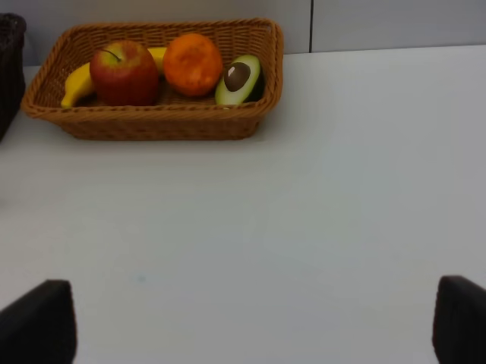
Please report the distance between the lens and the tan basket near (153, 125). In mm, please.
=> About 520 millimetres.
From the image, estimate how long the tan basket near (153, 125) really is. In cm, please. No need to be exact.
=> Around 29 centimetres, longest side.
